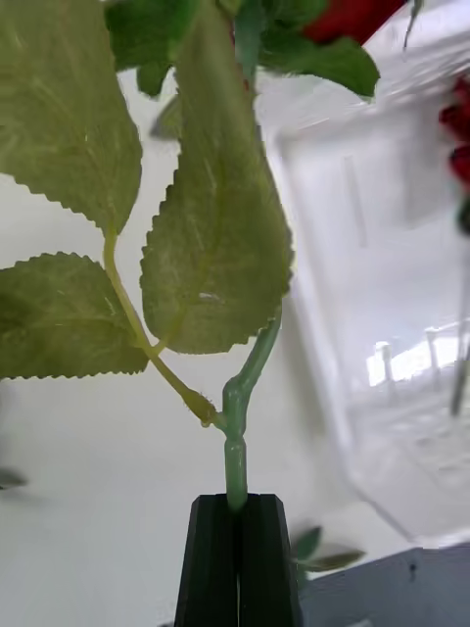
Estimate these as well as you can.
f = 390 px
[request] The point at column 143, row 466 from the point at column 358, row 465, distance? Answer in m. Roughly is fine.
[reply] 0.21
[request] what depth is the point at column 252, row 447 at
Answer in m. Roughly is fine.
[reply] 0.40
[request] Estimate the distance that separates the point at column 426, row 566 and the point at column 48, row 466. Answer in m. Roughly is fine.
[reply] 1.70
